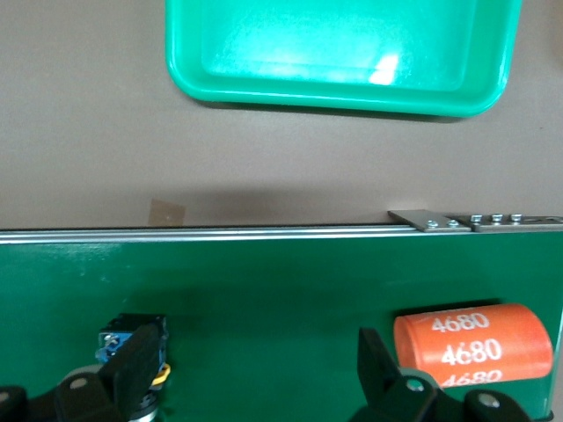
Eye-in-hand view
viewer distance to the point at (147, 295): 0.227 metres.
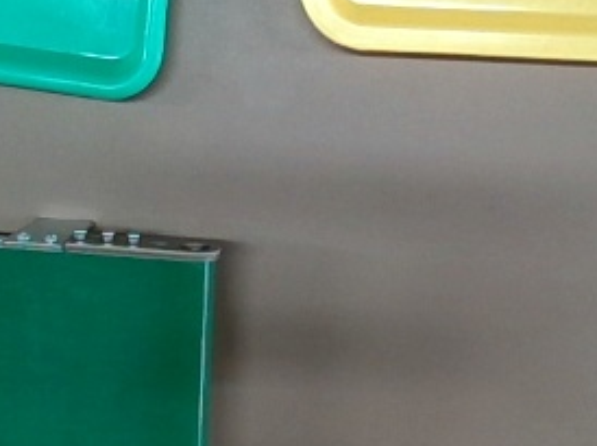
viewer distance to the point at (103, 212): 0.521 metres.
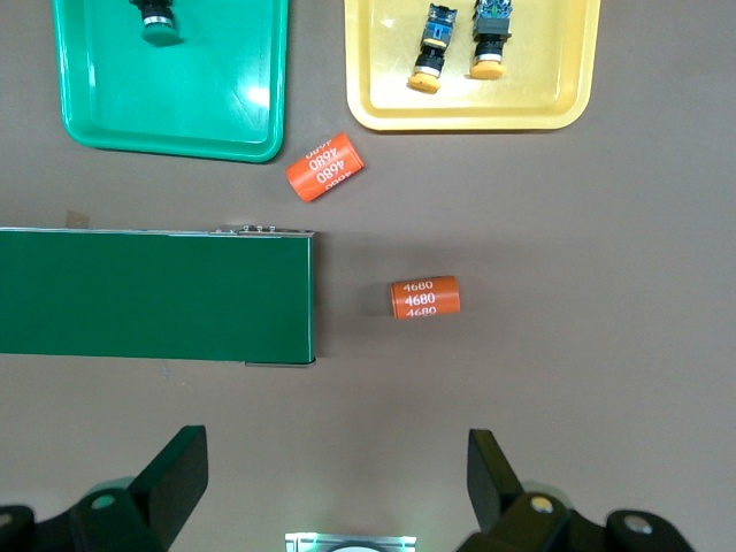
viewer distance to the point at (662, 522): 0.095 metres.
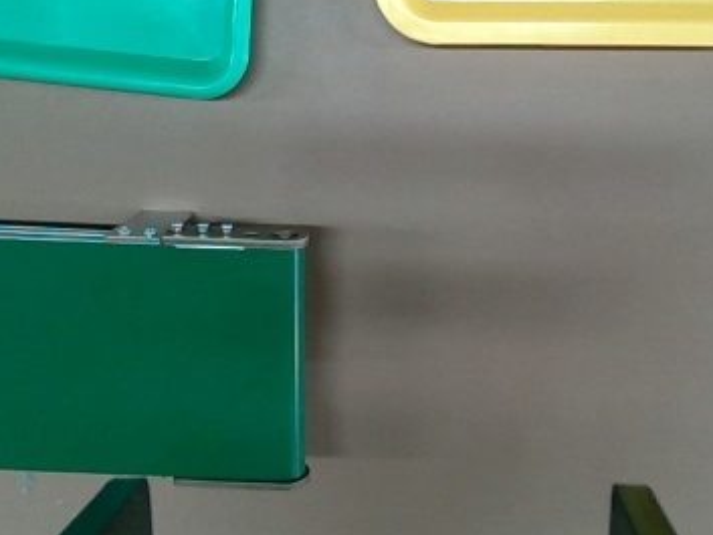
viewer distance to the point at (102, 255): 0.463 metres.
